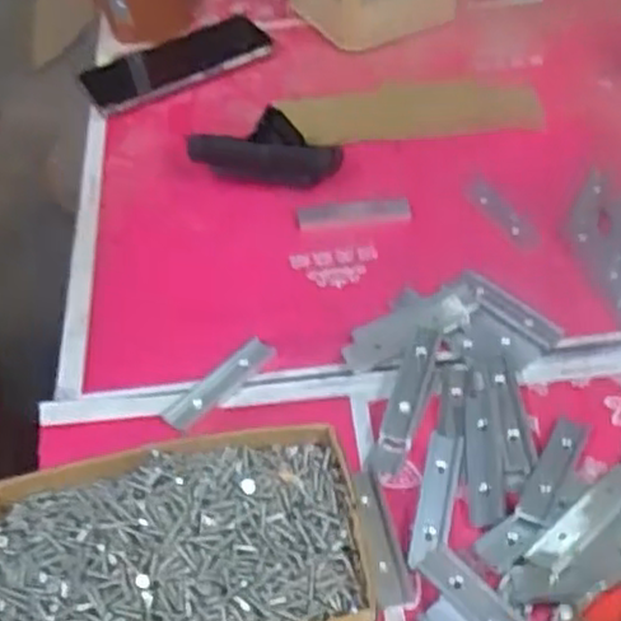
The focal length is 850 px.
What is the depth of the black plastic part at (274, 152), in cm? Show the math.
Endpoints: (188, 138), (343, 153)
Physical size: about 11.8 cm
Apparent size = sqrt((343 - 188)^2 + (153 - 138)^2) = 156 px
Depth = focal length * physical size / apparent size = 850 * 11.8 / 156 = 64.3 cm
